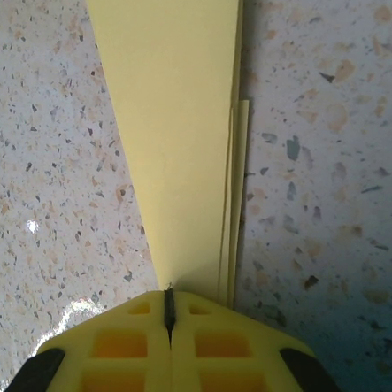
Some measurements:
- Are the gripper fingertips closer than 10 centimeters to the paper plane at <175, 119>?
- Yes
